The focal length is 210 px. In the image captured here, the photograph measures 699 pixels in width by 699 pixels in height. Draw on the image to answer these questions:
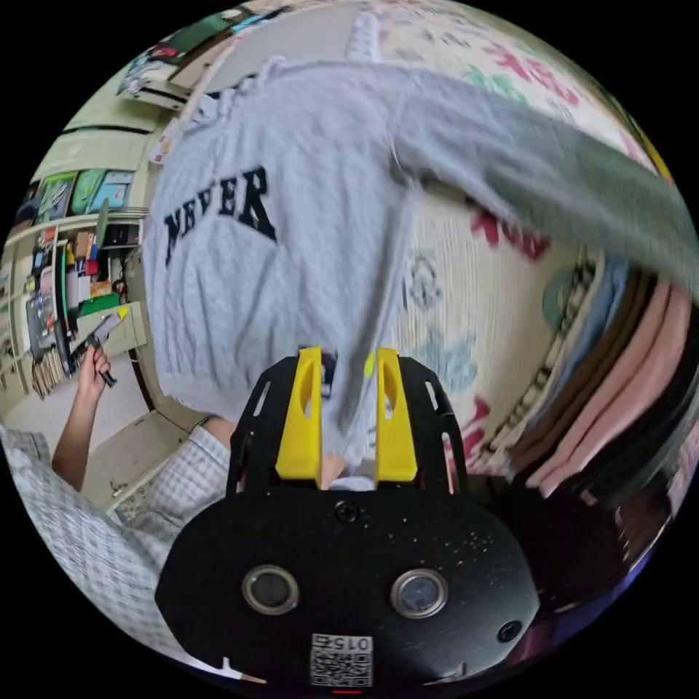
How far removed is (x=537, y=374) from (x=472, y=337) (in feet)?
0.537

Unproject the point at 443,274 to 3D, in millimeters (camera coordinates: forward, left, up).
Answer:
(288, -141, 129)

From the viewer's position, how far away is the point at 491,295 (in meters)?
0.277

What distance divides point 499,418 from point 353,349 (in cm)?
33.1

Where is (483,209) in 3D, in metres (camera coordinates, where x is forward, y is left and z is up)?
(0.233, -0.205, 0.231)

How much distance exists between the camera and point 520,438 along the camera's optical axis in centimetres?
32.2

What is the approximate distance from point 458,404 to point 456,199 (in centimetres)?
35.4

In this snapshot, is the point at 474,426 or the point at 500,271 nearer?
the point at 500,271

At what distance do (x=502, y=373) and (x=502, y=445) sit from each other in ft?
0.557

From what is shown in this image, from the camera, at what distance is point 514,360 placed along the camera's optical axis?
0.991ft

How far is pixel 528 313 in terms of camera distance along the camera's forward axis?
26.6 cm

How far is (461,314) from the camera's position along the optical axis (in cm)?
29.9

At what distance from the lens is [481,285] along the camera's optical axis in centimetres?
27.6

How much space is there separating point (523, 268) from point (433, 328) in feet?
0.617

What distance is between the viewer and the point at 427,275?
29.5 centimetres

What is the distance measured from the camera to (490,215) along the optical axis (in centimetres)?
23.3

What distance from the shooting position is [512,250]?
0.787ft

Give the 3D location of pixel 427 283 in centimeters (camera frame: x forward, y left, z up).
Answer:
(29.9, -11.8, 11.6)

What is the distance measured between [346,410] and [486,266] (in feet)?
1.153
